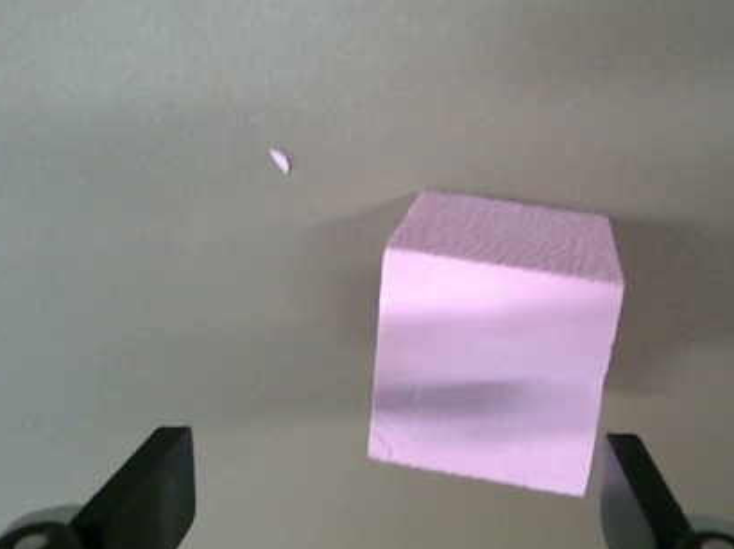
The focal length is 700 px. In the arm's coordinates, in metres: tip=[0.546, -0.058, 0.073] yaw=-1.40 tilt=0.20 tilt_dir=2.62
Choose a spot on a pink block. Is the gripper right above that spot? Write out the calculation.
Pink block: at (502, 292)
Going straight down, the gripper lands at: (413, 420)
Gap right in the picture ≈ 0.024 m
Gap up in the picture ≈ 0.038 m
Picture right, in the arm's axes = (cos(yaw), sin(yaw)) = (cos(-1.40), sin(-1.40)) = (0.170, -0.985)
Picture up, in the arm's axes = (-sin(yaw), cos(yaw)) = (0.985, 0.170)
Move = gap right × picture right + gap up × picture up = 0.024 × (0.170, -0.985) + 0.038 × (0.985, 0.170) = (0.042, -0.017) m
New position = tip + move = (0.546, -0.058) + (0.042, -0.017) = (0.588, -0.075) m
Length of the move = √(0.042² + (-0.017)²) = 0.045 m
Lined up (within 0.02 m)? 0.045 ≥ 0.02, so no
